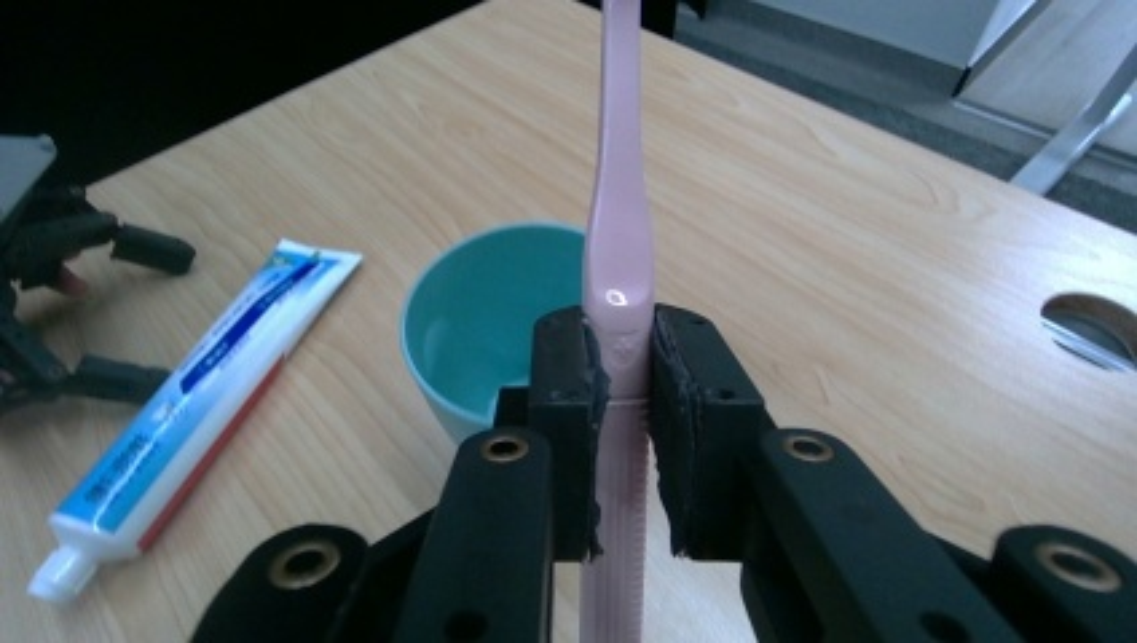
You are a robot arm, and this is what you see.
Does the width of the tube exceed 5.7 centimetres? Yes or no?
no
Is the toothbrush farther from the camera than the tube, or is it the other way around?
the tube
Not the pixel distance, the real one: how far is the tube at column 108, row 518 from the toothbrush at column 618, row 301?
26.1 centimetres
